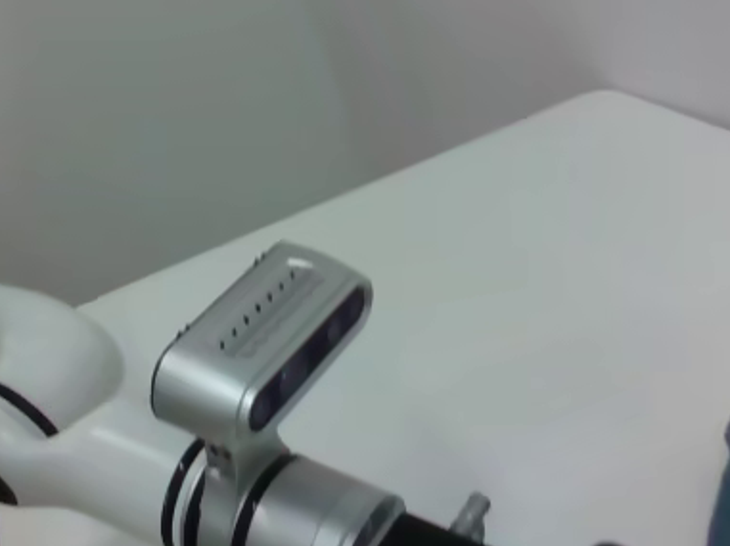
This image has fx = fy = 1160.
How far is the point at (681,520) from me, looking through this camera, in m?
Approximately 0.542 m
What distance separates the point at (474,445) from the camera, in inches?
Approximately 25.0 in
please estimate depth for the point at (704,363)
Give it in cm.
Approximately 63.8 cm
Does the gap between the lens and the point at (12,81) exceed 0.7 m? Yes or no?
Yes
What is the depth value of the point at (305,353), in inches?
Approximately 14.9 in
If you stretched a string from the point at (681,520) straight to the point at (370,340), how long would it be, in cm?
Approximately 27.2 cm
